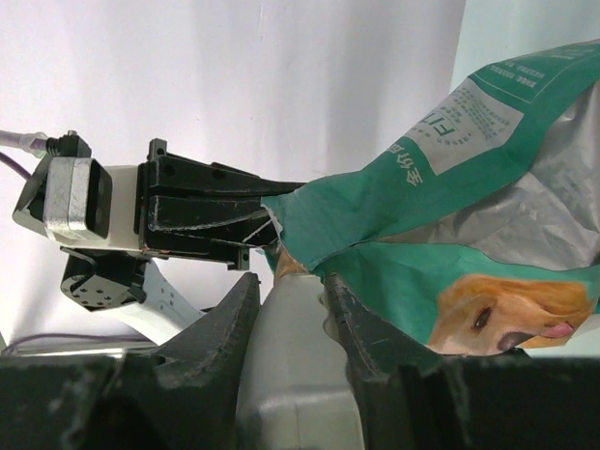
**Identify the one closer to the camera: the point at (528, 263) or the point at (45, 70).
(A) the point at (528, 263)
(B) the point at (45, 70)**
(A) the point at (528, 263)

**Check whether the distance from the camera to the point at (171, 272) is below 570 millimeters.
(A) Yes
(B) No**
(B) No

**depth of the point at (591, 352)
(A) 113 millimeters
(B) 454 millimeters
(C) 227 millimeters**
(B) 454 millimeters

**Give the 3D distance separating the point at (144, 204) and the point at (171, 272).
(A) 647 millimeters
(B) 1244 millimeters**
(A) 647 millimeters

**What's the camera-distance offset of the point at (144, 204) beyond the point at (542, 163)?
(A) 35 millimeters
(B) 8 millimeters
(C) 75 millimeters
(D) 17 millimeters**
(C) 75 millimeters

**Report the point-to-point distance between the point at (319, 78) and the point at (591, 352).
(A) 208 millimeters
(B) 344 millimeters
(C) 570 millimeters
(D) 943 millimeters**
(C) 570 millimeters

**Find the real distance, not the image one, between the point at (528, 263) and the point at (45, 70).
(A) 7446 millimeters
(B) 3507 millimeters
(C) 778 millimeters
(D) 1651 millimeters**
(C) 778 millimeters

